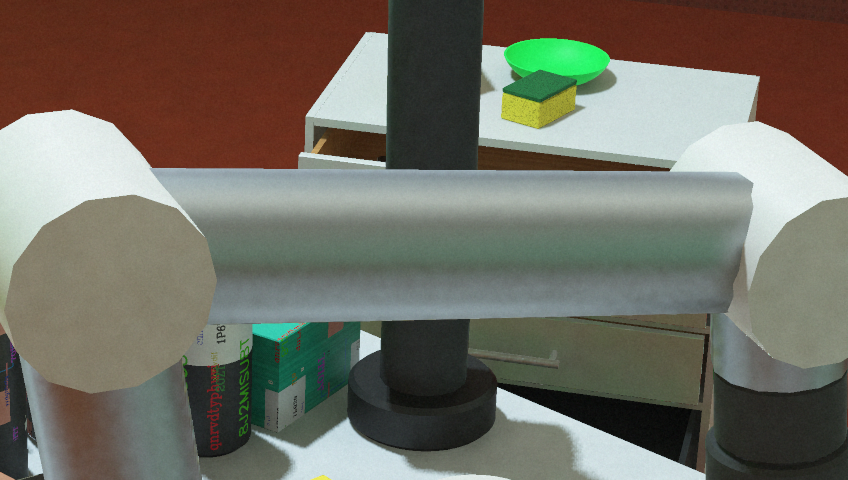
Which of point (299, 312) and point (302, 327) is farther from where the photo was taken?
point (302, 327)

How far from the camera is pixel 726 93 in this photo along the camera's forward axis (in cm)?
317.3

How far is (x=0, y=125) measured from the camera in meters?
4.39

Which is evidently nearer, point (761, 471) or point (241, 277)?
point (241, 277)

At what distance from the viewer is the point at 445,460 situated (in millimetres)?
1792

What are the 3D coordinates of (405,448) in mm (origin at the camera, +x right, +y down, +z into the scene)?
(-13, 150, 1801)

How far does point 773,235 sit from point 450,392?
593mm

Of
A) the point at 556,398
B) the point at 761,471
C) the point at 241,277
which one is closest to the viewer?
the point at 241,277

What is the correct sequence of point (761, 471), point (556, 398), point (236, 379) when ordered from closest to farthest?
point (761, 471) < point (236, 379) < point (556, 398)

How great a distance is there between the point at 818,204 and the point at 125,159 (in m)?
0.35

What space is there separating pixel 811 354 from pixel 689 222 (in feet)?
0.33

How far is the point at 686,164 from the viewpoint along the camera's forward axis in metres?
1.33

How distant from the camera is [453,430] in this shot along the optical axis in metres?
1.80

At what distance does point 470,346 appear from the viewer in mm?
3105

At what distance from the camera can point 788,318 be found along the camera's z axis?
4.180 ft

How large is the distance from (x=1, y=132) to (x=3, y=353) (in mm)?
532

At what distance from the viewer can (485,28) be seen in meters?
4.96

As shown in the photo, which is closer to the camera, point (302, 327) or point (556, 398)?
point (302, 327)

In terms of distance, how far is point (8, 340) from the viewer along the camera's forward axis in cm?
167.6

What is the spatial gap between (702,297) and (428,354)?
1.786 ft

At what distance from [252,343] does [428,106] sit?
0.23 m

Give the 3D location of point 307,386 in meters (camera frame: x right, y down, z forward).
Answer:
(-0.086, 0.108, 1.838)

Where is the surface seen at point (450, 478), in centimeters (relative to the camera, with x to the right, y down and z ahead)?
(1.8, 16.4, 172.1)
